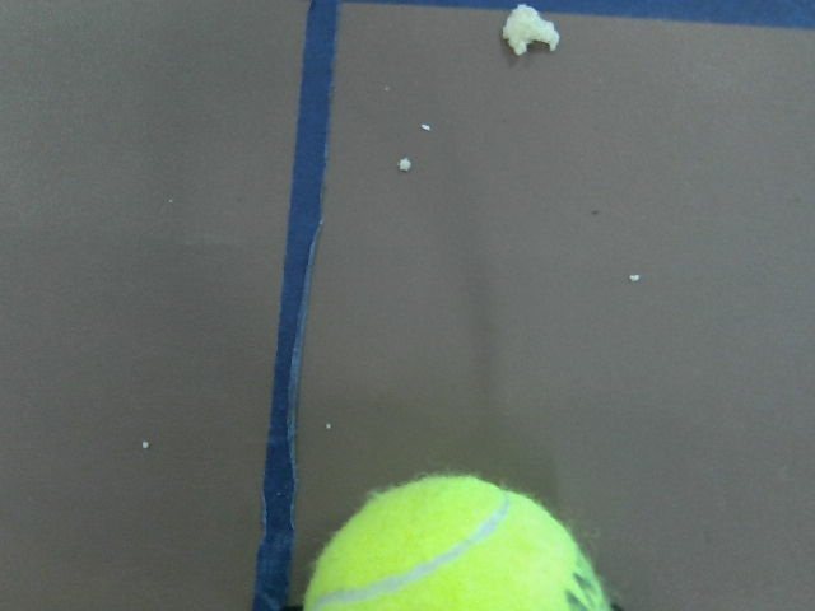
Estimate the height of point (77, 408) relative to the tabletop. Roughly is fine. approx. 0.00 metres
